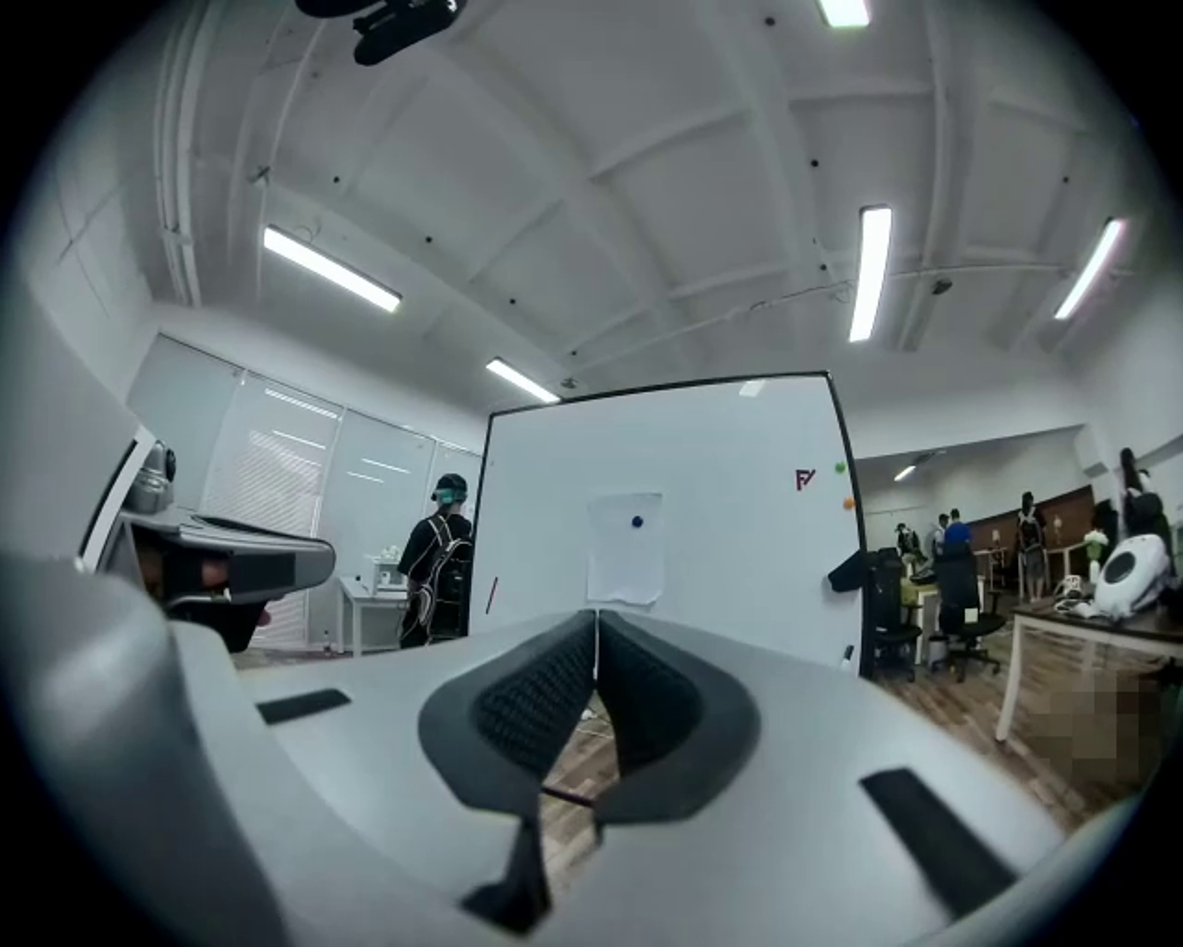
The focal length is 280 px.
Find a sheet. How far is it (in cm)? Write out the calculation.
Position in the image: (629, 546)
Opposite edges: (588, 550), (664, 550)
Apparent span = 664 − 588 = 76 px
True span ≈ 22.1 cm
Distance from the camera = focal length × true span ÷ apparent span = 280 × 22.1 ÷ 76 = 81.4 cm
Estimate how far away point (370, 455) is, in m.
2.653
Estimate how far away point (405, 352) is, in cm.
312.2
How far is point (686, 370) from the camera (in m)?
4.006
